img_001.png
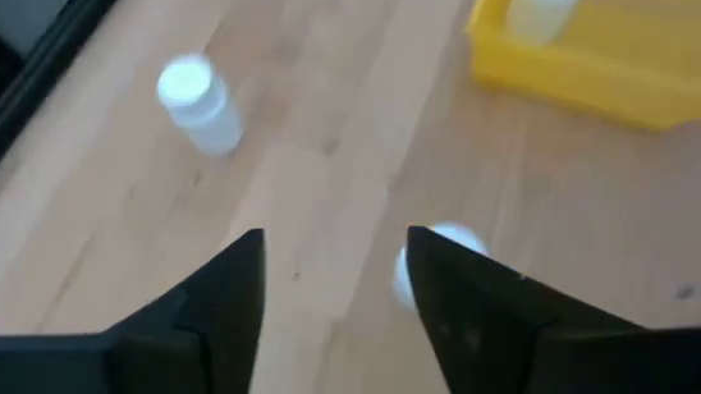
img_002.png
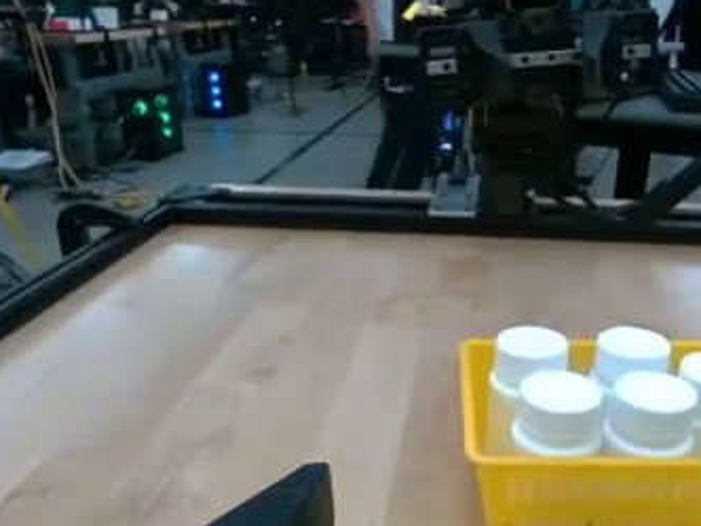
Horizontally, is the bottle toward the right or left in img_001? left
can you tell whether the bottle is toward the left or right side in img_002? right
